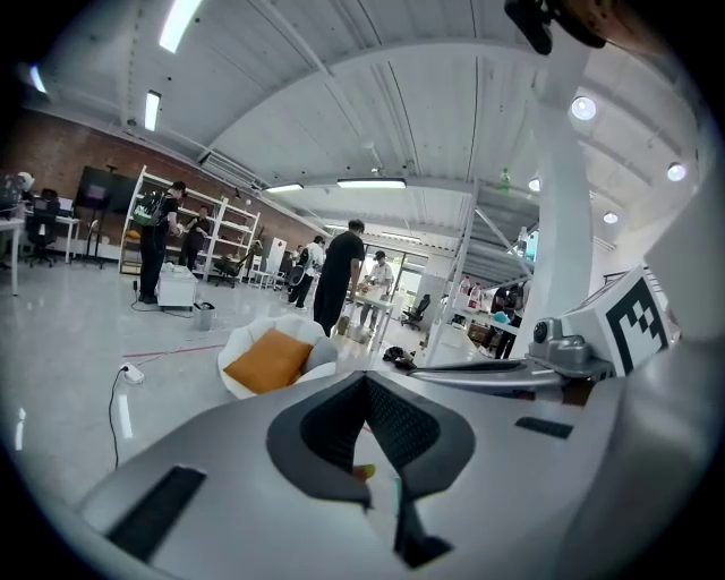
**nearer the camera? the spot at (412, 169) or the spot at (352, 194)**
The spot at (412, 169).

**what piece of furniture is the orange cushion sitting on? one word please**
chair

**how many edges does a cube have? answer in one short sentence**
a cube has twelve edges.

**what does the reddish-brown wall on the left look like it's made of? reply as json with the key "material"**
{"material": "brick"}

**Could you figure out which of the spot at (458, 213) and the pillow at (269, 358) is farther away?**
The spot at (458, 213).

**If you stretched a string from the pillow at (269, 358) straight to the spot at (248, 221), how long would it be? In meters, please. A rough figure will do.**
4.9m.

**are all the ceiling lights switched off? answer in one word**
no

**What depth would a depth sensor at the camera report for the spot at (297, 160)? In meters, please. A rough figure will do.**
2.7m.

